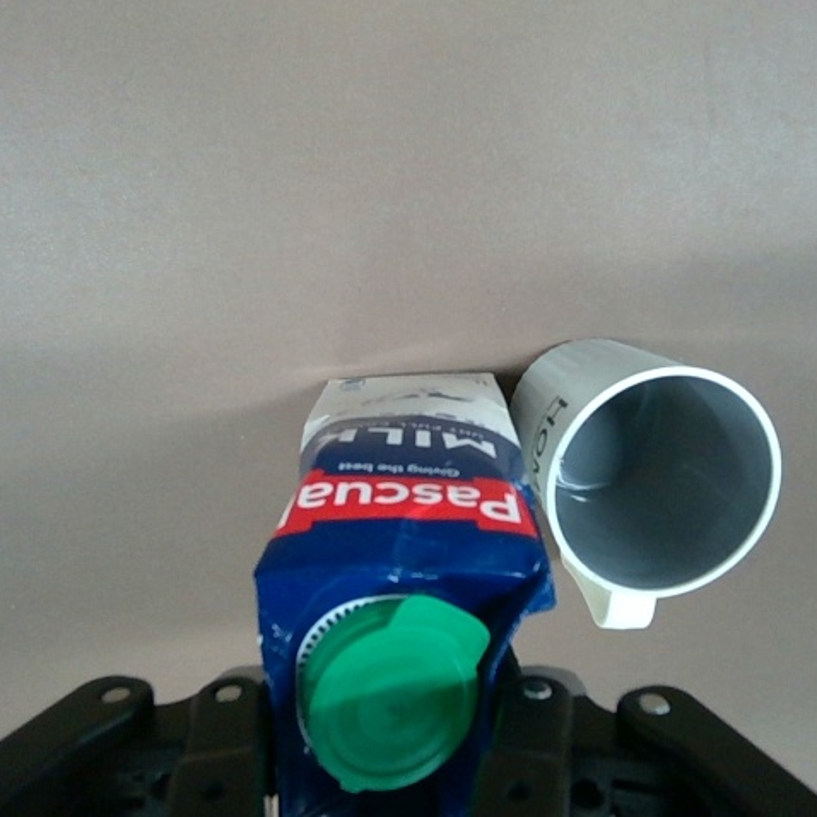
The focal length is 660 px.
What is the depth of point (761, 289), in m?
0.308
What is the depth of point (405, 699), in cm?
10.8
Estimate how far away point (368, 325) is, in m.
0.296
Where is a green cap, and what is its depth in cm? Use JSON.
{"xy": [387, 693], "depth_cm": 10.7}
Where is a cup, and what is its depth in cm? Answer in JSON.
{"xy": [652, 453], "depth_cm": 30.8}
